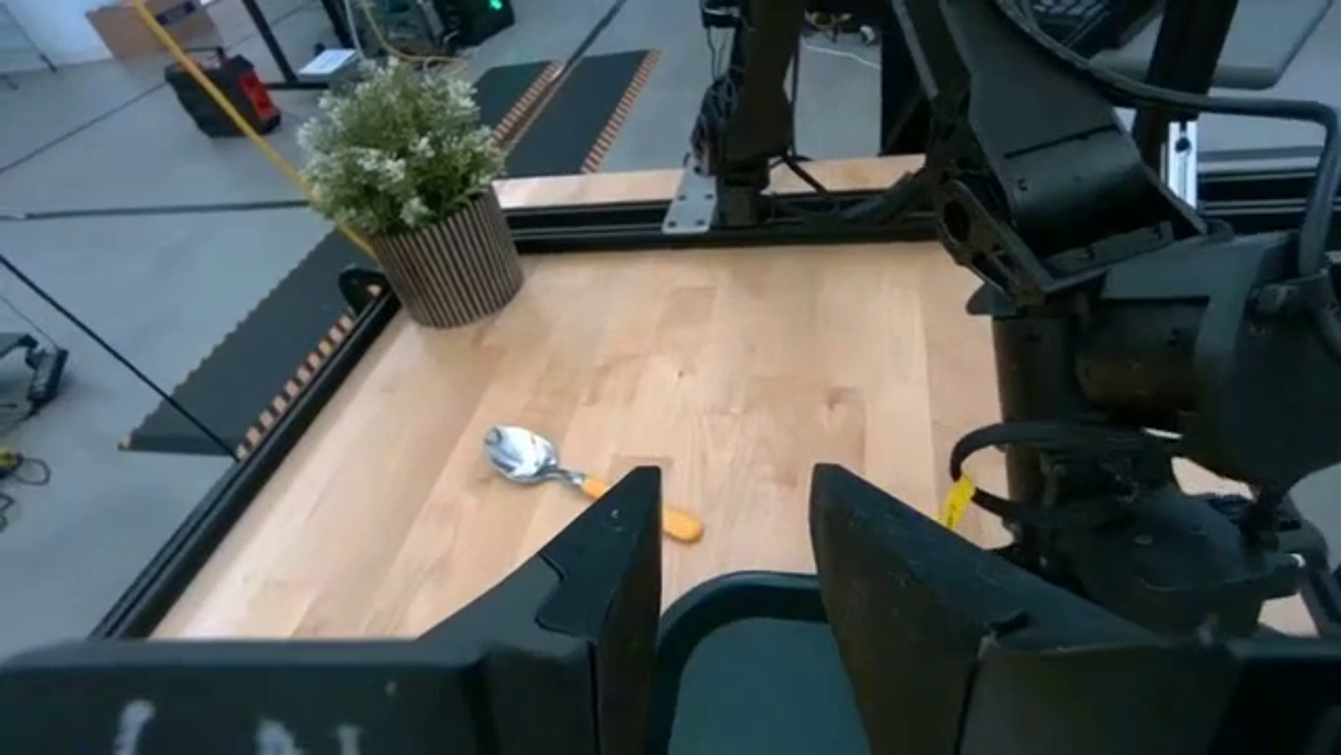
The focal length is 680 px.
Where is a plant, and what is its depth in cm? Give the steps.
Pixel: (399, 143)
Endpoints: (309, 181), (477, 110)
Apparent size = sqrt((477 - 309)^2 + (181 - 110)^2) = 182 px
Real size ≈ 16.0 cm
Depth = focal length * real size / apparent size = 680 * 16.0 / 182 = 59.8 cm
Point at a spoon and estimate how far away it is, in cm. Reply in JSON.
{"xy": [524, 458], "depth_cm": 50.9}
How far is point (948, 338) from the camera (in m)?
0.556
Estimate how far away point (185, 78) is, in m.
3.682
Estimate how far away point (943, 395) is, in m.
0.514
